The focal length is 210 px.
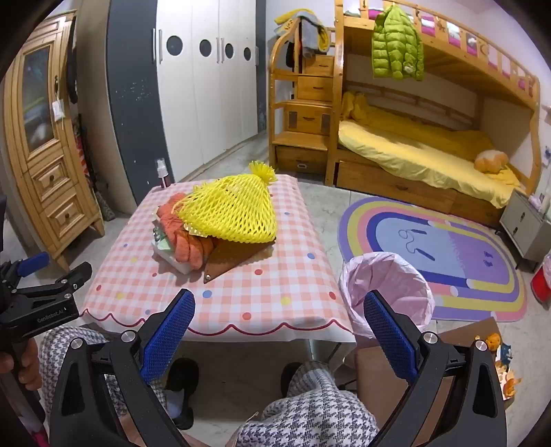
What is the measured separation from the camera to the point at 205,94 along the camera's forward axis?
1410mm

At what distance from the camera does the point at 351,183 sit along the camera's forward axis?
1.404 meters

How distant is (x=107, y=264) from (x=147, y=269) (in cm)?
11.9

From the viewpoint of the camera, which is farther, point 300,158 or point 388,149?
point 300,158

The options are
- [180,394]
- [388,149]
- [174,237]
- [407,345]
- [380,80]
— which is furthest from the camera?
[380,80]

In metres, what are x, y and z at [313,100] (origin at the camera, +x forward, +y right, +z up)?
(1.728, 0.336, 1.283)

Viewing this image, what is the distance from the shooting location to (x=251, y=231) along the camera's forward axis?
1.100 feet

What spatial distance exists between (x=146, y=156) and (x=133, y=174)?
155 millimetres

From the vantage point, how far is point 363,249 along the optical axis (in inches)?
38.49

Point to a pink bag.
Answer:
(389, 292)

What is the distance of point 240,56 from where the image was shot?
160.6cm

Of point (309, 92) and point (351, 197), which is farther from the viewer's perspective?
point (309, 92)

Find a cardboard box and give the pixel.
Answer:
[376, 373]

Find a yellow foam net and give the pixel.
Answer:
(231, 210)

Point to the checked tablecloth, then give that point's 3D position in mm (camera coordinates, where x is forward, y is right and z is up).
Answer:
[276,296], at (300, -4, -91)

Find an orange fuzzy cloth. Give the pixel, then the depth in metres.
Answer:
(186, 241), 0.310 metres

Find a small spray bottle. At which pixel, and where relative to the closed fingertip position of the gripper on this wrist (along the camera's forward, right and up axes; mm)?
(164,175), offset (432, -348, 213)

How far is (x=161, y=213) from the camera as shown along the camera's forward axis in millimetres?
369

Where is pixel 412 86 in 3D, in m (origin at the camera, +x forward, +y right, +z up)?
(1.726, 1.629, 1.805)

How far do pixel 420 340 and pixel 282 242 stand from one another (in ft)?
1.096

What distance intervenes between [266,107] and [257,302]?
2878mm

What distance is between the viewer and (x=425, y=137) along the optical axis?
168.3 centimetres

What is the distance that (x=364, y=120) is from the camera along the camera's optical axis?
1.804 meters
